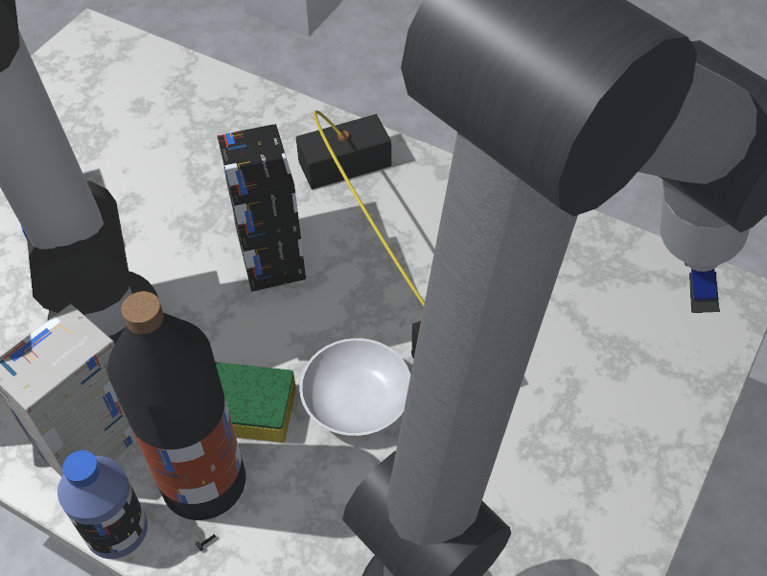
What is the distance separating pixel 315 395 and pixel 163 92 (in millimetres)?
545

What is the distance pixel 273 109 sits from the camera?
4.396 feet

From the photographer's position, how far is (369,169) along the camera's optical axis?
1261 millimetres

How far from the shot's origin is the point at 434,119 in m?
2.511

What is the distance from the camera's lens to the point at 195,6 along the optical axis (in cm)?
279.3

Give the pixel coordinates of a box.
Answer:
(65,390)

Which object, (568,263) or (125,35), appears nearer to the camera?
(568,263)

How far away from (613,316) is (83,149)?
71.9 cm

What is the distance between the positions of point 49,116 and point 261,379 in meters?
0.351

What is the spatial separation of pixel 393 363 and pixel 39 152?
1.410 feet

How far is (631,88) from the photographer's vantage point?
40.6 centimetres

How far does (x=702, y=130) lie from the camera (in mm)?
538

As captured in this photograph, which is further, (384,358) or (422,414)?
(384,358)

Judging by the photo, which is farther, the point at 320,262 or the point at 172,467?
the point at 320,262

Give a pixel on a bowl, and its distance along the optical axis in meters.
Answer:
[355,387], 1.074 meters

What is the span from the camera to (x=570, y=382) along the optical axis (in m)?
1.079

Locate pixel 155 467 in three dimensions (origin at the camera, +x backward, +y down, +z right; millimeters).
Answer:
(-906, 166, -211)

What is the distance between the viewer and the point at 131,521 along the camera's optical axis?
0.935 meters

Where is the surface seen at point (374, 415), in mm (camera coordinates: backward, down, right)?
(-1053, 137, -10)
